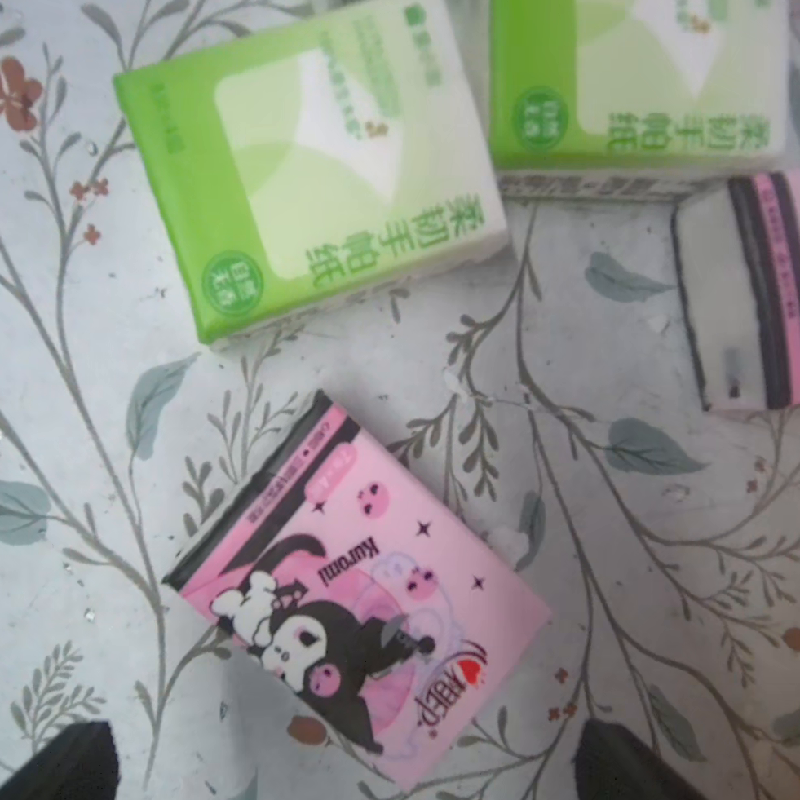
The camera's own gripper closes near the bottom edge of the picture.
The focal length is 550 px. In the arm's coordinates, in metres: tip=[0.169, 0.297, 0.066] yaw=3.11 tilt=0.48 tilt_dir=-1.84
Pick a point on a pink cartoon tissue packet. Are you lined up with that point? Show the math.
Pink cartoon tissue packet: pixel (337, 570)
Where the gripper would land: (332, 692)
Offset right in the picture ≈ 0.001 m
Offset up in the picture ≈ 0.026 m
Picture right, in the arm's axes = (cos(yaw), sin(yaw)) = (cos(3.11), sin(3.11)) = (-1.000, 0.032)
Picture up, in the arm's axes = (-sin(yaw), cos(yaw)) = (-0.032, -1.000)
Move = offset right × picture right + offset up × picture up = 0.001 × (-1.000, 0.032) + 0.026 × (-0.032, -1.000) = (-0.002, -0.026) m
Target = tip + move = (0.169, 0.297) + (-0.002, -0.026) = (0.167, 0.271) m
Length of the move = √((-0.002)² + (-0.026)²) = 0.026 m
Lined up (within 0.02 m)? 0.026 ≥ 0.02, so no
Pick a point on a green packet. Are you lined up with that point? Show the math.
Green packet: pixel (310, 139)
Where the gripper would land: (332, 692)
Offset right in the picture ≈ -0.006 m
Offset up in the picture ≈ 0.111 m
Picture right, in the arm's axes = (cos(yaw), sin(yaw)) = (cos(3.11), sin(3.11)) = (-1.000, 0.032)
Picture up, in the arm's axes = (-sin(yaw), cos(yaw)) = (-0.032, -1.000)
Move = offset right × picture right + offset up × picture up = -0.006 × (-1.000, 0.032) + 0.111 × (-0.032, -1.000) = (0.002, -0.111) m
Target = tip + move = (0.169, 0.297) + (0.002, -0.111) = (0.171, 0.186) m
Length of the move = √(0.002² + (-0.111)²) = 0.111 m
Lined up (within 0.02 m)? 0.111 ≥ 0.02, so no
